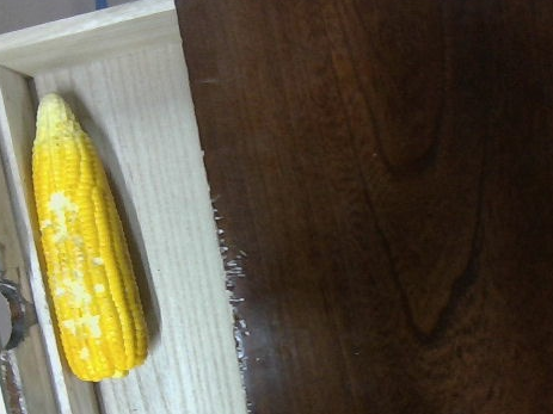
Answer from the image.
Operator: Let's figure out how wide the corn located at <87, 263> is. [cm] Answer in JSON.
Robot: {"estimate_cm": 4.8}
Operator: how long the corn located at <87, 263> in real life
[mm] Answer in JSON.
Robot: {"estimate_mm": 177}
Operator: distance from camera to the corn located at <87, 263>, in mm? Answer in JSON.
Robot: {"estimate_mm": 330}
